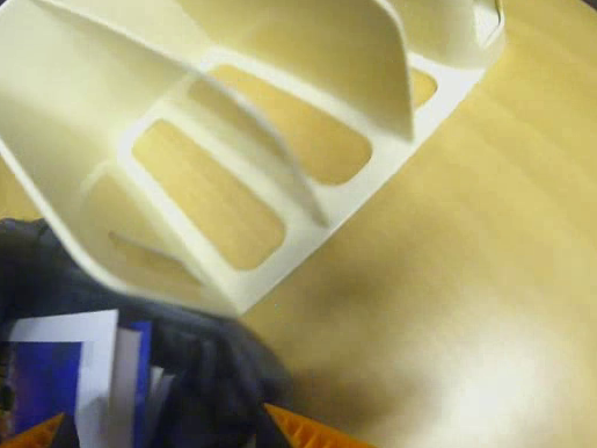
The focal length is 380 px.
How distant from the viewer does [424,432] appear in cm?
16.7

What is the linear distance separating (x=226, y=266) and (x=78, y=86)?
8.11 inches

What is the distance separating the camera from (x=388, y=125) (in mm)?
239

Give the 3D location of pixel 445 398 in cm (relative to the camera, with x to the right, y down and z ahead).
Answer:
(9.2, 9.8, 17.3)

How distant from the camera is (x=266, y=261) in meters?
0.232

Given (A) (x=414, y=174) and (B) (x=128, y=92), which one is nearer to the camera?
(A) (x=414, y=174)

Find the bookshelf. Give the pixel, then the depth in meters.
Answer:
(215, 60), 0.308 meters

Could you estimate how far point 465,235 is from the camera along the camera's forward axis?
0.202m

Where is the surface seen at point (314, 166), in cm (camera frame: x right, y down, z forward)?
(1.2, -4.2, 24.4)

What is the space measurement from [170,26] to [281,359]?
302 mm

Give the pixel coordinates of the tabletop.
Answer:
[504, 304]

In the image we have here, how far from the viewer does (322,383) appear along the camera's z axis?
0.627ft

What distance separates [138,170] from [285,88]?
0.147 meters

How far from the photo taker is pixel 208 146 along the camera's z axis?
284mm

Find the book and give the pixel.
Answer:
[99, 420]

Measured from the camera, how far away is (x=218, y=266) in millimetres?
243

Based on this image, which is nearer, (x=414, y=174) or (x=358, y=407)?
(x=358, y=407)

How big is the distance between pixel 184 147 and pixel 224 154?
0.130ft

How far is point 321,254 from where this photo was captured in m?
0.221

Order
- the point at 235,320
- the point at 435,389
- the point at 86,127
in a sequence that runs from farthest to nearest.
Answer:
the point at 86,127 → the point at 235,320 → the point at 435,389
